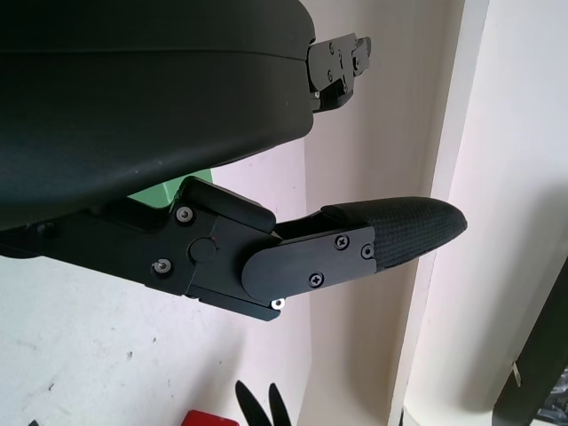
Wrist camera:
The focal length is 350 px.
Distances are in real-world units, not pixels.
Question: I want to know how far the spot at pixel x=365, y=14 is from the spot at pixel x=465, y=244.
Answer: The distance from the spot at pixel x=365, y=14 to the spot at pixel x=465, y=244 is 21.4 inches.

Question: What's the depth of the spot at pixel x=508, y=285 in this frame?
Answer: The z-distance from the camera to the spot at pixel x=508, y=285 is 32.3 inches.

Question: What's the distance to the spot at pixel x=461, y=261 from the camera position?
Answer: From the viewpoint of this photo, the spot at pixel x=461, y=261 is 31.6 inches away.

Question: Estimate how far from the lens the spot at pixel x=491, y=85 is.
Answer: The depth of the spot at pixel x=491, y=85 is 24.6 inches.

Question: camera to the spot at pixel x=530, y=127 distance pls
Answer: Along the camera's viewing axis, the spot at pixel x=530, y=127 is 25.5 inches out.

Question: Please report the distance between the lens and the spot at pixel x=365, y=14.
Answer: Seen from the camera, the spot at pixel x=365, y=14 lies at a depth of 19.6 inches.

